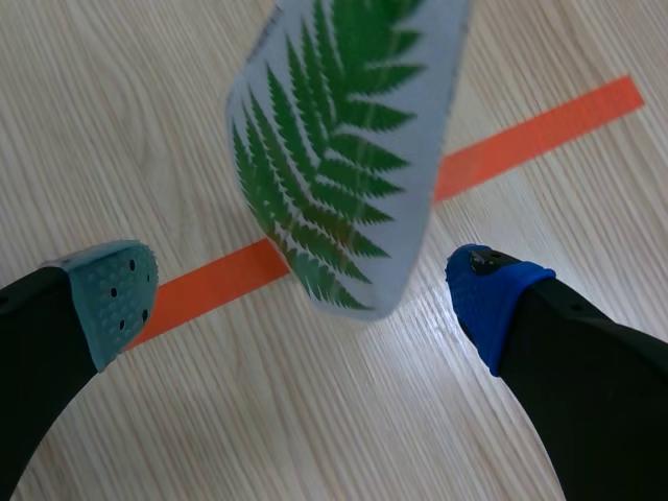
I need to know which is nearer the camera, point (10, 375) or point (210, 231).
(a) point (210, 231)
(b) point (10, 375)
Answer: b
I need to know which is nearer the camera, point (472, 464) or point (624, 380).
(a) point (472, 464)
(b) point (624, 380)
Answer: b
I need to know which is nearer the camera, point (490, 445) or point (561, 357).
(a) point (561, 357)
(b) point (490, 445)
Answer: a
Guess how far point (311, 457) is from the lens.
(a) 5.8 centimeters
(b) 18.4 centimeters
(c) 10.3 centimeters
Answer: b
Straight-line distance, point (311, 457) to point (490, 445)?
(a) 2.0 centimeters
(b) 4.1 centimeters
(c) 8.5 centimeters
Answer: c
